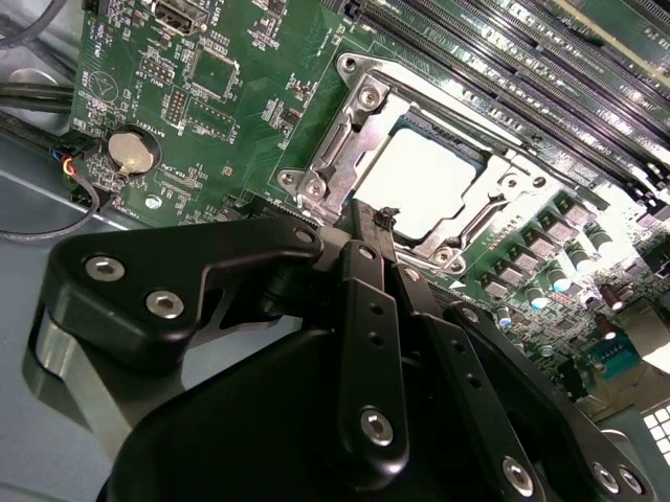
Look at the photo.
Q1. The spot at [294, 60] — depth?
A1. From where the picture was taken, the spot at [294, 60] is about 158 millimeters away.

Q2. The spot at [424, 315] — depth?
A2. From where the picture was taken, the spot at [424, 315] is about 101 millimeters away.

Q3. The spot at [468, 69] — depth?
A3. From where the picture was taken, the spot at [468, 69] is about 151 millimeters away.

Q4. The spot at [420, 359] — depth?
A4. From where the picture was taken, the spot at [420, 359] is about 94 millimeters away.

Q5. The spot at [649, 411] — depth?
A5. From where the picture was taken, the spot at [649, 411] is about 206 millimeters away.

Q6. The spot at [632, 234] — depth?
A6. From where the picture was taken, the spot at [632, 234] is about 188 millimeters away.

